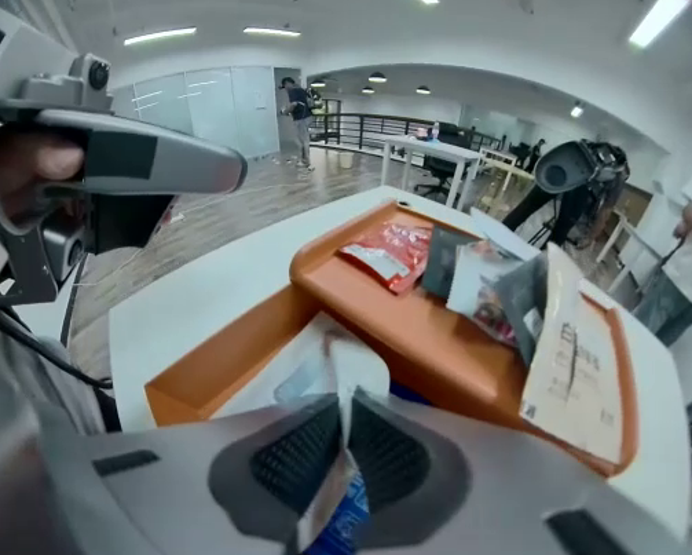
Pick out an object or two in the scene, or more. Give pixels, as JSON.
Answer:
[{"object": "blue-and-white packet", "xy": [350, 372]}]

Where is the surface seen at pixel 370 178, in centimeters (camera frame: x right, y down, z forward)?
(39.5, -160.6, 319.1)

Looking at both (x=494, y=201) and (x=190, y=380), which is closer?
(x=190, y=380)

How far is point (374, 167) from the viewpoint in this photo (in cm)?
375.2

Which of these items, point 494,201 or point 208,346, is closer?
point 208,346

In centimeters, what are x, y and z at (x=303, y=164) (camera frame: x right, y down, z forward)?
(-84.9, -225.9, 386.1)

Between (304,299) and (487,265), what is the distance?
0.125 m

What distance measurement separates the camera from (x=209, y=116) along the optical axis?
137.03 inches

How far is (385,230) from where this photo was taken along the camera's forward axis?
169mm

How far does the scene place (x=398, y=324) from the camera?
10.4 cm

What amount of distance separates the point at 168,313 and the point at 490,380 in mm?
288

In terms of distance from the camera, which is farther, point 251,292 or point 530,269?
point 251,292

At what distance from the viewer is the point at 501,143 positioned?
3544 millimetres

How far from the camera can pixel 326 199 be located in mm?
2480

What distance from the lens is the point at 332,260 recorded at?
0.463 feet

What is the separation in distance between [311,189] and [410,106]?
12.504 feet

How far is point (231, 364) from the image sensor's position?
0.123 m

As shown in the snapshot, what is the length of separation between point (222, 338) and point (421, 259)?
0.137m
